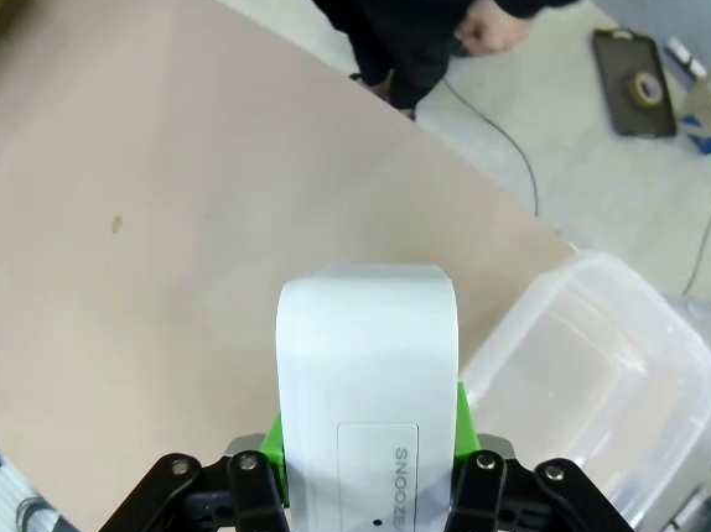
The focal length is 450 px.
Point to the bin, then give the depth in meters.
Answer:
(598, 384), 0.389 meters

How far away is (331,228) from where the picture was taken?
39.2 cm

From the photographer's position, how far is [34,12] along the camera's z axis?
39.5 centimetres

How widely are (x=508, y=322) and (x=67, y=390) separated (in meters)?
0.44

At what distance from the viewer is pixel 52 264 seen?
0.40 metres

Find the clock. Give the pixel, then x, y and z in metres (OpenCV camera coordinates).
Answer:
(369, 396), at (0.003, 0.031, 0.104)

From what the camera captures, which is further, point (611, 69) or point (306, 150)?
point (611, 69)

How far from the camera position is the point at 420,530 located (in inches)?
4.13

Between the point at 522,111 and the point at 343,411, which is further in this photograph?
the point at 522,111

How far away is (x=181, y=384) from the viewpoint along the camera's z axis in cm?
39.9

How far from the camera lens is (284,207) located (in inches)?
15.46

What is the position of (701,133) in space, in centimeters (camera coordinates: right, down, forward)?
(119.6, -47.2, 118.0)

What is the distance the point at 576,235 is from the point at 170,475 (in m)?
1.41

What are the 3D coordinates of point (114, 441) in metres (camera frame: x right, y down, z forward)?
(-0.255, 0.184, 0.403)

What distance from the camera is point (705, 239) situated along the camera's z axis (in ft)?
4.19

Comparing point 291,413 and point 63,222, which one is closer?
point 291,413

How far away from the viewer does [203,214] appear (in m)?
0.40

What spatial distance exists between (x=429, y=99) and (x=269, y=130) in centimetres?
102.0

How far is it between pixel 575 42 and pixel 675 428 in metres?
1.41
